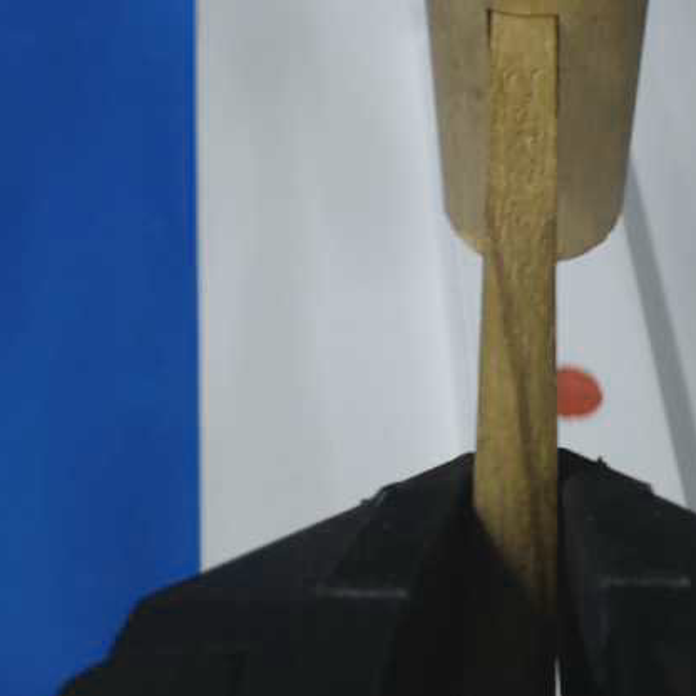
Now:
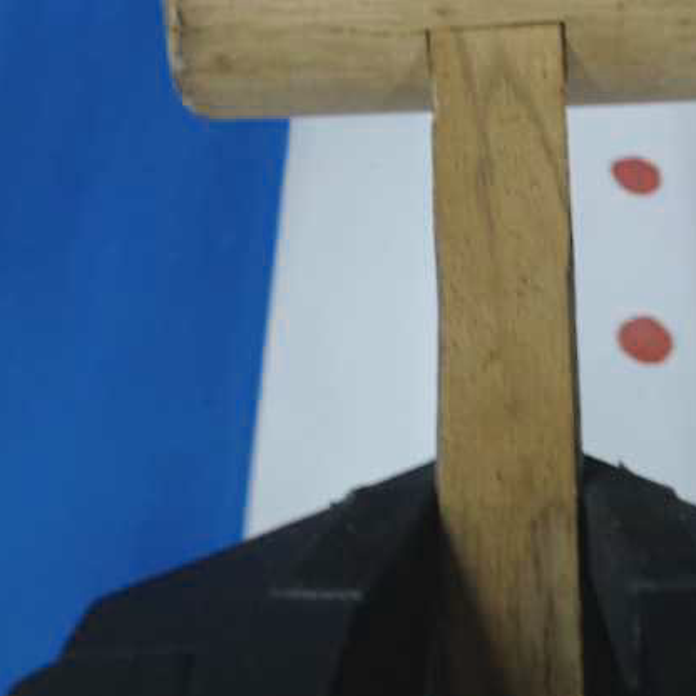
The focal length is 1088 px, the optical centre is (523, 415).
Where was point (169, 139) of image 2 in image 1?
[95, 147]
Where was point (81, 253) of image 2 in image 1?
[28, 255]
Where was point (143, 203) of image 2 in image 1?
[78, 204]
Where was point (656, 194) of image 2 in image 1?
hidden
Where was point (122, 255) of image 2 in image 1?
[66, 250]
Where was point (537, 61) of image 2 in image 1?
moved
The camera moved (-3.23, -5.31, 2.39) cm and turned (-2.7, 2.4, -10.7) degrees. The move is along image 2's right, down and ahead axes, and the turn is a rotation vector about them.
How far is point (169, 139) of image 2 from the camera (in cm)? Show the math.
Match in image 1: (95, 147)
Lens distortion: small
Without the rotation = (95, 147) rotated by (2.7, -2.4, 10.7) degrees = (99, 5)
Disparity in y = 5 − 139 = -134 px
Pixels from centre = 5 − 415 = -410 px
Depth = (focal length × move down − pixels from centre × move ahead) / disparity = (1088 × (-5.31) − (-410) × 2.39) / (-134) = (-5777.28 − (-979.9)) / (-134) = -4797.38 / (-134) = 35.8 cm
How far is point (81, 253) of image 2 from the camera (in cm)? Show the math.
Match in image 1: (28, 255)
Lens distortion: small
Without the rotation = (28, 255) rotated by (2.7, -2.4, 10.7) degrees = (11, 102)
Disparity in y = 102 − 253 = -151 px
Pixels from centre = 102 − 415 = -313 px
Depth = (focal length × move down − pixels from centre × move ahead) / disparity = (1088 × (-5.31) − (-313) × 2.39) / (-151) = (-5777.28 − (-748.07)) / (-151) = -5029.21 / (-151) = 33.3 cm
